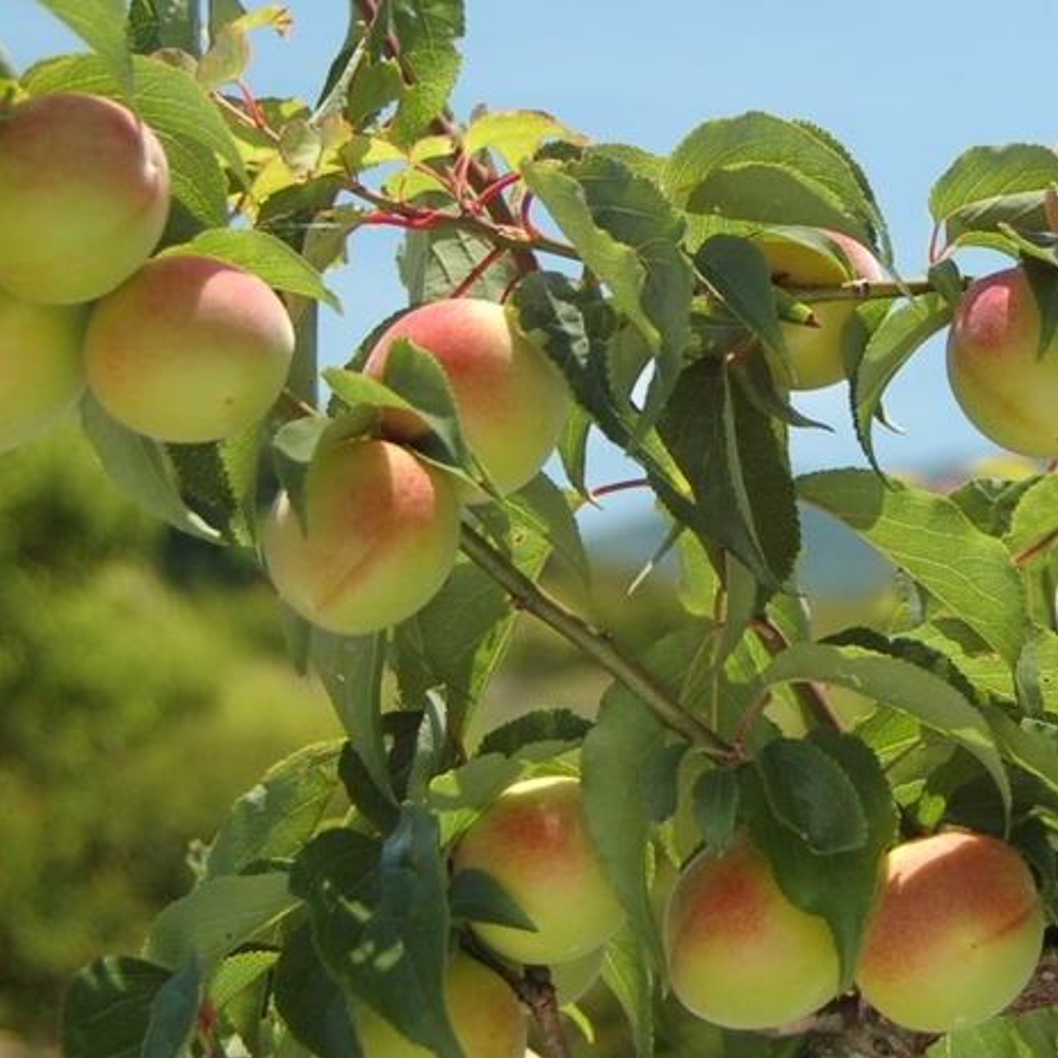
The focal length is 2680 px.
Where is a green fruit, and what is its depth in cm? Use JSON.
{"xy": [190, 350], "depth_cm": 50.8}
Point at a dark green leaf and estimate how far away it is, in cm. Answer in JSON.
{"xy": [931, 550], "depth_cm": 62.3}
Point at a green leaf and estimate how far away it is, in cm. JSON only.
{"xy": [623, 806], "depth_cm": 58.0}
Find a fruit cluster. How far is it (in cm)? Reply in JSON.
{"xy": [39, 279], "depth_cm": 50.2}
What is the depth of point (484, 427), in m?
0.544
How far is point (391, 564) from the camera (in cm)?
52.2
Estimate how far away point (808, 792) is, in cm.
57.1
